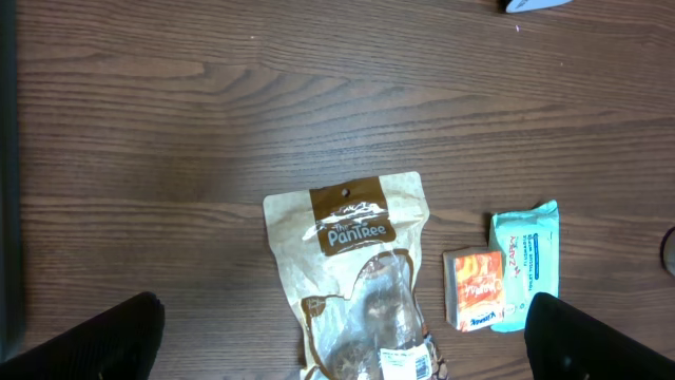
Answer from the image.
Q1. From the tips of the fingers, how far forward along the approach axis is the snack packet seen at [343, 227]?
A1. ~7.5 inches

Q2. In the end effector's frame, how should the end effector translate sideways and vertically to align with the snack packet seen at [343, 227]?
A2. 0.2 inches right, 3.7 inches down

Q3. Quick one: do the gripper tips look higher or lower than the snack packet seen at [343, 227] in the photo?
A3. lower

